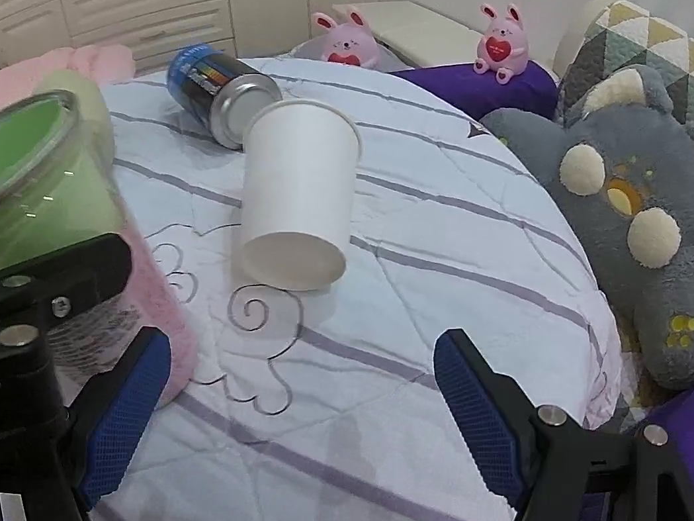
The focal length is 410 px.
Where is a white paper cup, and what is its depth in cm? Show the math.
Position in the image: (302, 145)
Edge pixels: (287, 289), (308, 100)
Size in the image = sqrt((308 - 287)^2 + (289 - 100)^2) = 190 px
Physical size ≈ 10.5 cm
Depth = focal length * physical size / size in the image = 410 * 10.5 / 190 = 22.7 cm
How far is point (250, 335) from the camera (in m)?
0.198
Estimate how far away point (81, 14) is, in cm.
151.6
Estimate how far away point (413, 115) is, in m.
0.344
